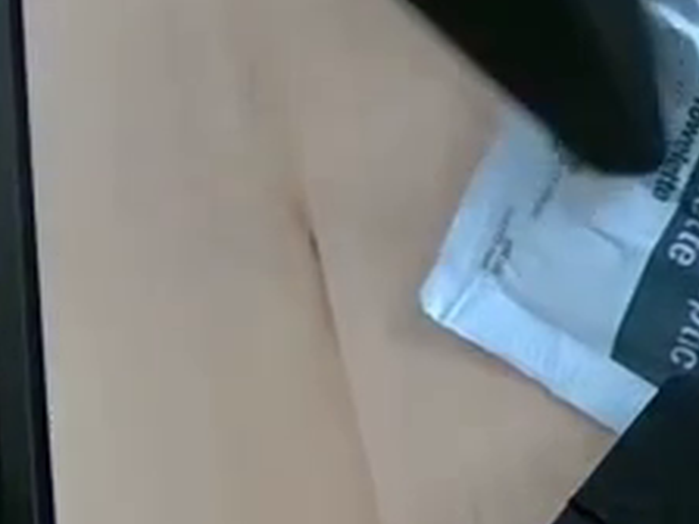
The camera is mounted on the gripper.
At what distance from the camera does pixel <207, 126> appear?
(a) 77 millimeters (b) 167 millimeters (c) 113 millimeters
b

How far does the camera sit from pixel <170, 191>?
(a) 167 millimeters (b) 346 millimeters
a

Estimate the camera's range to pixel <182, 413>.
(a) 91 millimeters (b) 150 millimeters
b

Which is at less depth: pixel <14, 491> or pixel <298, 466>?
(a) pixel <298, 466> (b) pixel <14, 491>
a

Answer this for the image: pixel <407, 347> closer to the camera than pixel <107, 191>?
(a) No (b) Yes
b

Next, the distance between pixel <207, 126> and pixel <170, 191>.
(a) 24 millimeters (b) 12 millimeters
b

